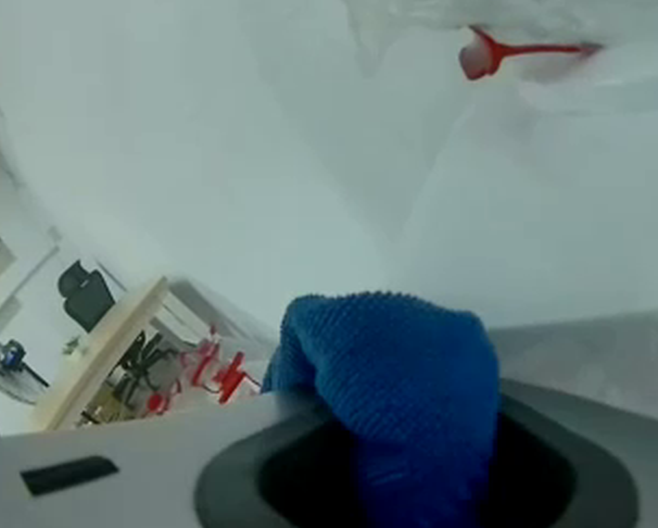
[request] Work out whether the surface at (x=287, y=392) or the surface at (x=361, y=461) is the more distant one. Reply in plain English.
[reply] Of the surface at (x=287, y=392) and the surface at (x=361, y=461), the more distant from the viewpoint is the surface at (x=287, y=392).
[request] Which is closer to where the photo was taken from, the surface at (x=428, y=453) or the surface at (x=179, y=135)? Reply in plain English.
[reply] Comparing the surface at (x=428, y=453) and the surface at (x=179, y=135), the smaller distance from the camera belongs to the surface at (x=428, y=453).
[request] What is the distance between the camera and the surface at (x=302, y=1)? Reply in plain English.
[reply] The z-distance from the camera to the surface at (x=302, y=1) is 28.5 centimetres.
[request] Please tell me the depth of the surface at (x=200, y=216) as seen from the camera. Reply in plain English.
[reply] The distance between the camera and the surface at (x=200, y=216) comes out to 78.4 centimetres.
